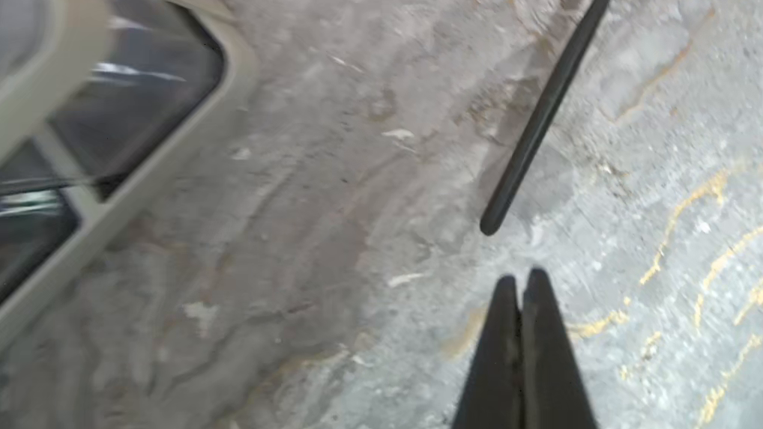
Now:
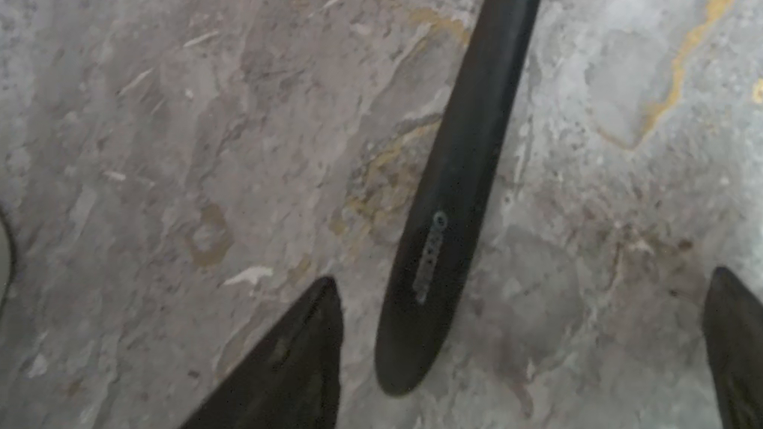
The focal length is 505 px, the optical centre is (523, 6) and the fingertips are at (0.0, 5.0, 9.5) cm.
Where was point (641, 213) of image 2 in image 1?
[610, 152]
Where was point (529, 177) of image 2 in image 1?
[562, 123]
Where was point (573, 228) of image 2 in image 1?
[576, 152]
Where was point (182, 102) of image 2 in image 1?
[393, 34]
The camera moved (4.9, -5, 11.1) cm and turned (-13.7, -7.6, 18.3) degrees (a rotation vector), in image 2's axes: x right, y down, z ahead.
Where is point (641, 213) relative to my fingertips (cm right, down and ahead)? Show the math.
Match in image 1: (610, 152)
Lens distortion: small
Without the rotation = (610, 152) rotated by (13.7, 7.6, -18.3) degrees = (699, -13)
Parallax in y = -13 − 213 = -226 px
Pixels from centre = -13 − 6 = -19 px
Depth = (focal length × move down − pixels from centre × move ahead) / parallax = (505 × (-5) − (-19) × 11.1) / (-226) = (-2525 − (-210.9)) / (-226) = -2314.1 / (-226) = 10.2 cm
Right of the camera ≈ 2.4 cm
Down from the camera ≈ 3.9 cm
From the fingertips = (right, down, depth) − fingertips = (2.4, 3.9, 10.2) − (0.0, 5.0, 9.5) = (2.4, -1.1, 0.7) cm
Between the fingers? maybe
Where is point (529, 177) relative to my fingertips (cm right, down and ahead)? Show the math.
Match in image 1: (562, 123)
Lens distortion: small
Without the rotation = (562, 123) rotated by (13.7, 7.6, -18.3) degrees = (644, -25)
Parallax in y = -25 − 177 = -202 px
Pixels from centre = -25 − 6 = -31 px
Depth = (focal length × move down − pixels from centre × move ahead) / parallax = (505 × (-5) − (-31) × 11.1) / (-202) = (-2525 − (-344.1)) / (-202) = -2180.9 / (-202) = 10.8 cm
Right of the camera ≈ 0.1 cm
Down from the camera ≈ 3.4 cm
From the fingertips = (right, down, depth) − fingertips = (0.1, 3.4, 10.8) − (0.0, 5.0, 9.5) = (0.1, -1.6, 1.3) cm
Between the fingers? no
